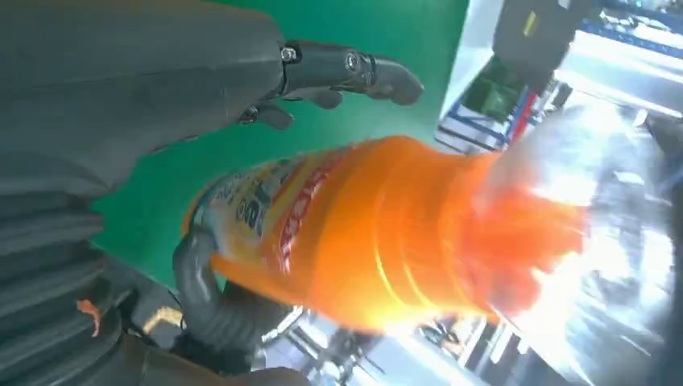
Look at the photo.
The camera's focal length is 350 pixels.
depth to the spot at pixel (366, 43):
0.493 metres
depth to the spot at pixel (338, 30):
0.434 metres
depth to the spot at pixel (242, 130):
0.378 metres
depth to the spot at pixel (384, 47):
0.538 metres
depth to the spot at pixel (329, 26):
0.417 metres
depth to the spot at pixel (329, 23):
0.416 metres
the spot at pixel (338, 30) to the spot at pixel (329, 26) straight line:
0.020 metres
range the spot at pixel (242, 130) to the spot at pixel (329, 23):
0.170 metres
